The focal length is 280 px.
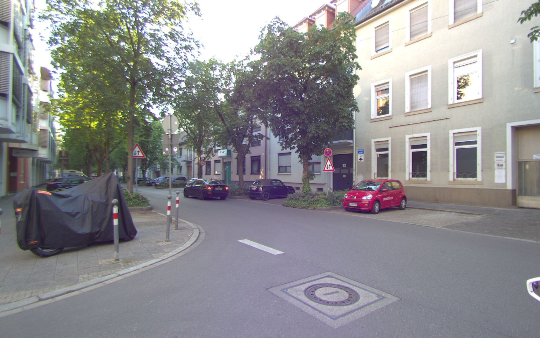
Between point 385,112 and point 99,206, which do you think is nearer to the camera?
point 99,206

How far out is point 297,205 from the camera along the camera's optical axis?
14.6 meters

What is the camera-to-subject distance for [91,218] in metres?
5.63

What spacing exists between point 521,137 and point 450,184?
3569mm

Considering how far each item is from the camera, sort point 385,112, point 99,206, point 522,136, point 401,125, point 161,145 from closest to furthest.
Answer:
point 99,206
point 161,145
point 522,136
point 401,125
point 385,112

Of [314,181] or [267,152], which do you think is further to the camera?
[267,152]

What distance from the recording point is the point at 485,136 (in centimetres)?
1361

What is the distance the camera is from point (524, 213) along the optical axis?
36.0ft

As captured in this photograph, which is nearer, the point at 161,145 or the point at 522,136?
the point at 161,145

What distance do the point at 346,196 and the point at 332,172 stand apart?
986cm

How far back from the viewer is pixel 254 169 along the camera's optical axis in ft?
103

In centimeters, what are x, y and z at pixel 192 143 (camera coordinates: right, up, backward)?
(-760, 251, -2634)

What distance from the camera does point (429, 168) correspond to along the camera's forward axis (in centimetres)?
1571

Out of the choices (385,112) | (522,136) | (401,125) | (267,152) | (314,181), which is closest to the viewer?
(522,136)

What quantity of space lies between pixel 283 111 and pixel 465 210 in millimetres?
9369

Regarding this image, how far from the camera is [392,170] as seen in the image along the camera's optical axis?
17.6 meters

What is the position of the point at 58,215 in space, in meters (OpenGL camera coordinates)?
(-3.96, -0.80, -5.13)

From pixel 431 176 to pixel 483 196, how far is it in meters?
2.57

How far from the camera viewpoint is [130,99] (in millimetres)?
13681

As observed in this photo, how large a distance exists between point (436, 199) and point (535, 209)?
4.21 metres

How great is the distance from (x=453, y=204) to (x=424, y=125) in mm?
4757

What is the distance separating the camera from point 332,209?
13001mm

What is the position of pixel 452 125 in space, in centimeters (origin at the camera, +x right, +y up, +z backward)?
(962, 235, -1476)
